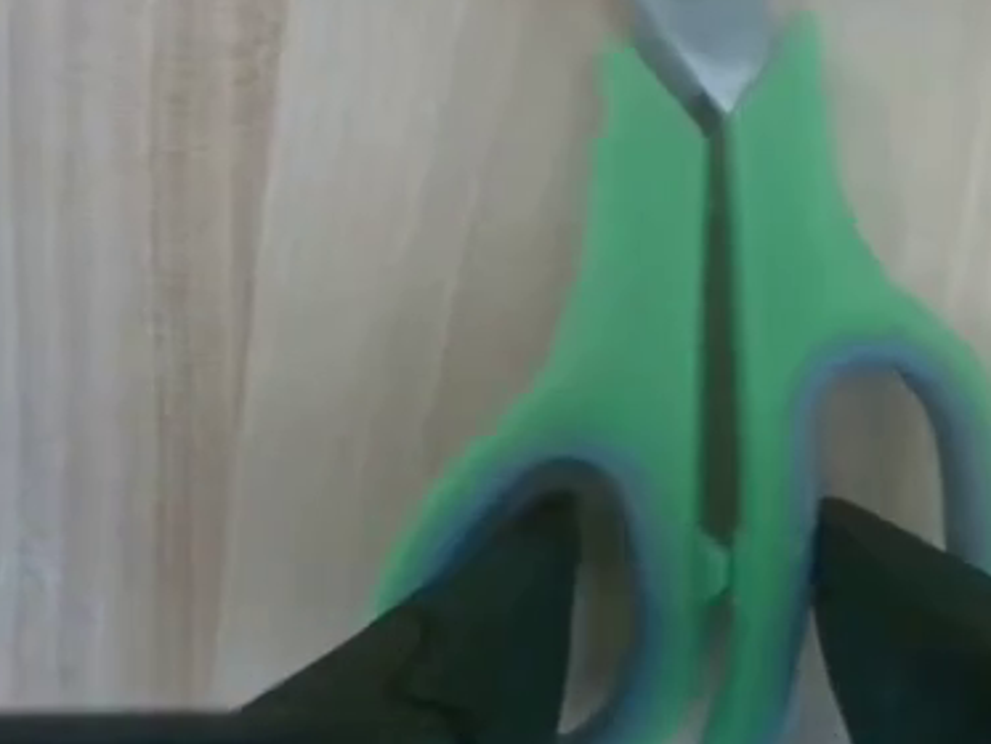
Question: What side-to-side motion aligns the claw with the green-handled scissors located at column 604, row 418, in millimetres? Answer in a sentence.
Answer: The lateral move that lines the hand up with the green-handled scissors located at column 604, row 418 is 13 mm left.

